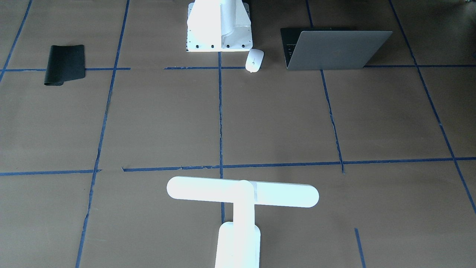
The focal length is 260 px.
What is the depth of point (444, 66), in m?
1.063
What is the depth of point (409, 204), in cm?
81.1
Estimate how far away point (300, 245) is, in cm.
74.9
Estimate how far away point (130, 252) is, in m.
0.723
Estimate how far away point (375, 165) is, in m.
0.858
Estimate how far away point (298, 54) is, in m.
0.910
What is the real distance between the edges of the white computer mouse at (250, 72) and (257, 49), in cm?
10.6
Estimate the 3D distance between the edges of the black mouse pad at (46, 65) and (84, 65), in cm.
13.4
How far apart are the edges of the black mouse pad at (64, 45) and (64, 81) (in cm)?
16.4
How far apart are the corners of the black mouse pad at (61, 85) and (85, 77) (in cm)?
8.6
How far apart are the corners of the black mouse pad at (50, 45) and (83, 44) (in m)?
0.119
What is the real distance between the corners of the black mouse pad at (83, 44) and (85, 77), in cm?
15.8
